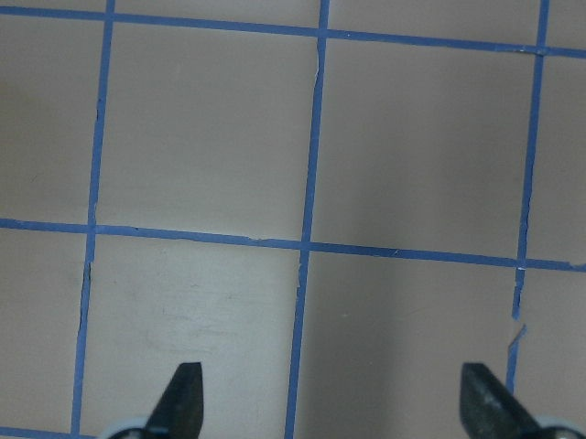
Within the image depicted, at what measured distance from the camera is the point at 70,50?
0.47 metres

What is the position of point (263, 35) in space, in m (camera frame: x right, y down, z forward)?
(-0.036, -0.207, 0.472)

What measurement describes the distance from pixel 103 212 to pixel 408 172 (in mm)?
343

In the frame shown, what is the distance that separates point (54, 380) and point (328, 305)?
12.57 inches

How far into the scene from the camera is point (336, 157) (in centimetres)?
47.3

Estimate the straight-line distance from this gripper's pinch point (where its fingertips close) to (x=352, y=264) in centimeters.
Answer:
31.7

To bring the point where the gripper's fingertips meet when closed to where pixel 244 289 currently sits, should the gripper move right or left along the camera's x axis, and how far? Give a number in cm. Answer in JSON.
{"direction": "left", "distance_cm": 6.9}

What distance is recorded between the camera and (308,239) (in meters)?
0.47

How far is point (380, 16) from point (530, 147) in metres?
0.22

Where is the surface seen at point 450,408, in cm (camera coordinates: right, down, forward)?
(17.2, 20.9, 47.3)

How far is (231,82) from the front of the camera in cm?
47.3

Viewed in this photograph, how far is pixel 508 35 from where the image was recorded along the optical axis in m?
0.47

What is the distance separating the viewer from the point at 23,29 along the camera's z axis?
0.47 metres

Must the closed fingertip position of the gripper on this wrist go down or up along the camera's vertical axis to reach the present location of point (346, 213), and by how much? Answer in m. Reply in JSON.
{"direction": "up", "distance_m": 0.066}

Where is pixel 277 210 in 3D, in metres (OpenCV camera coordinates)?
(-0.020, -0.012, 0.474)

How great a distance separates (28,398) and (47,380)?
29 mm

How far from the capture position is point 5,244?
1.560 ft

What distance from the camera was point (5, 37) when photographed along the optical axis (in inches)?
18.66

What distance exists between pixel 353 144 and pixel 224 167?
0.15 meters

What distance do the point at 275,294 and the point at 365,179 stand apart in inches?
6.41

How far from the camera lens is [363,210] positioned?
1.552 feet

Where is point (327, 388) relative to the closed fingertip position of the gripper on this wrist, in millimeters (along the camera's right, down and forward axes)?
(23, 129, 314)
